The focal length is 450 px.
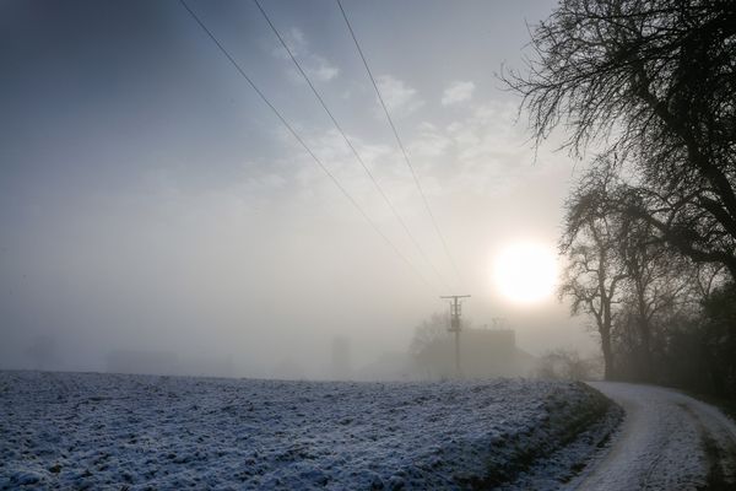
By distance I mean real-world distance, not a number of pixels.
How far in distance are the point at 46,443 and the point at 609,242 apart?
18.8 meters

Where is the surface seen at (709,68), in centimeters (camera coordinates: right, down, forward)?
(427, -221, 559)

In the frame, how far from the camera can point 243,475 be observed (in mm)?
8461

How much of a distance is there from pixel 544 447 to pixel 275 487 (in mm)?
6810

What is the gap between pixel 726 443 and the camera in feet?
38.5

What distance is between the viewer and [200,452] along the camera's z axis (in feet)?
32.8

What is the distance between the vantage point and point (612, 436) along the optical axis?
12.9 meters

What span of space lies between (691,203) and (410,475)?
12.5m

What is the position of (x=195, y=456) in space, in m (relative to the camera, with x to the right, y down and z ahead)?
(-3.76, 4.58, 9.74)

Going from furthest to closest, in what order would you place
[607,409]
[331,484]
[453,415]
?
[607,409] > [453,415] > [331,484]

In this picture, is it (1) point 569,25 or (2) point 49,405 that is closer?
(1) point 569,25

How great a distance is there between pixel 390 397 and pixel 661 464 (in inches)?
394

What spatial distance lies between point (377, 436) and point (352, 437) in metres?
0.63

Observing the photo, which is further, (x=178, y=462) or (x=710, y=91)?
(x=178, y=462)

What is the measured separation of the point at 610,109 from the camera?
7160 mm

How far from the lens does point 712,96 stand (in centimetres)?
591

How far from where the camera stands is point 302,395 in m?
18.7

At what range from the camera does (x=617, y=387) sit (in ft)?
87.9

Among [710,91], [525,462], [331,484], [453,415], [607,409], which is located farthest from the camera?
[607,409]

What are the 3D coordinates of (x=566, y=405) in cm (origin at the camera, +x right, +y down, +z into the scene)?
(667, 539, 1506)

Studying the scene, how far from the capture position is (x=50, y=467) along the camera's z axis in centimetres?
902

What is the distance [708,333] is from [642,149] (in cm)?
2807

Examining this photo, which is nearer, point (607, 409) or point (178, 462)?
point (178, 462)
